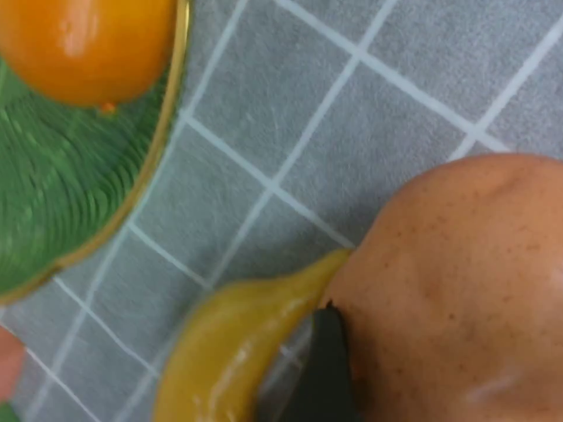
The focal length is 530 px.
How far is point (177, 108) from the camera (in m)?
0.18
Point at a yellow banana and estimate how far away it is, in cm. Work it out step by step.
Pixel: (244, 321)
Edges: (200, 306), (276, 351)
Apparent size = √((276 - 200)² + (351 - 306)²) = 88 px
True size ≈ 2.8 cm
Depth = focal length × true size / apparent size = 530 × 2.8 / 88 = 16.9 cm
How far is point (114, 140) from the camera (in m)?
0.19
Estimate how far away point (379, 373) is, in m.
0.10
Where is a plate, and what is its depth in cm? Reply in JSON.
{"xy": [20, 170], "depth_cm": 22.0}
